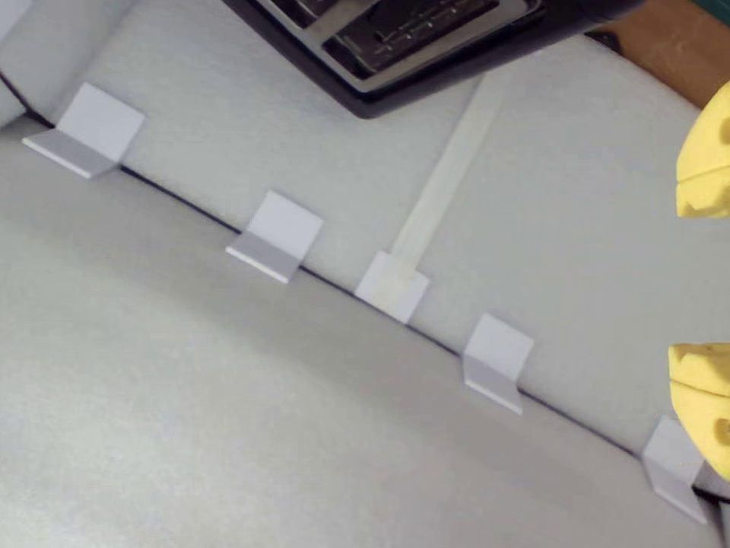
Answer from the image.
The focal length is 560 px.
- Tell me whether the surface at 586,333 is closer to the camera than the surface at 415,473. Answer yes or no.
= No
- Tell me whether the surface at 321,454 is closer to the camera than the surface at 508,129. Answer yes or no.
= Yes
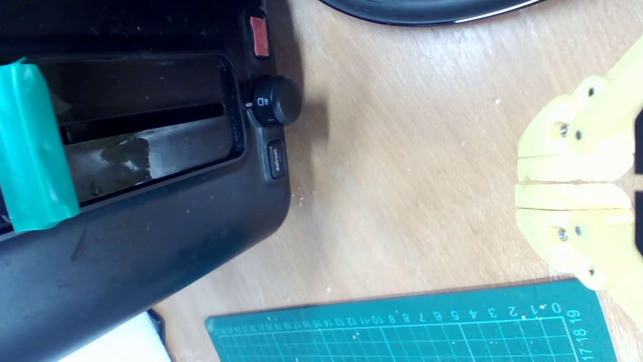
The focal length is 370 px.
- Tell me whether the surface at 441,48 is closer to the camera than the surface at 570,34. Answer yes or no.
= No
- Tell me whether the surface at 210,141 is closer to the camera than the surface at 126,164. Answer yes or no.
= No
